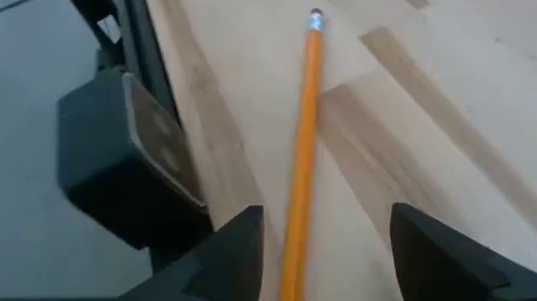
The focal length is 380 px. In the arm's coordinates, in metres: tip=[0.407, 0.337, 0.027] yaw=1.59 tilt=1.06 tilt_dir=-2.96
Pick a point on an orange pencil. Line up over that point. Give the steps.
Orange pencil: pixel (295, 247)
Spot straight below the gripper: (344, 265)
Offset right in the picture ≈ -0.017 m
Offset up in the picture ≈ 0.007 m
Picture right, in the arm's axes = (cos(yaw), sin(yaw)) = (cos(1.59), sin(1.59)) = (-0.019, 1.000)
Picture up, in the arm's axes = (-sin(yaw), cos(yaw)) = (-1.000, -0.019)
Move = offset right × picture right + offset up × picture up = -0.017 × (-0.019, 1.000) + 0.007 × (-1.000, -0.019) = (-0.007, -0.017) m
Goal = tip + move = (0.407, 0.337) + (-0.007, -0.017) = (0.400, 0.320) m
Length of the move = √((-0.007)² + (-0.017)²) = 0.018 m
Lined up before the move (within 0.02 m)? 0.018 < 0.02, so yes
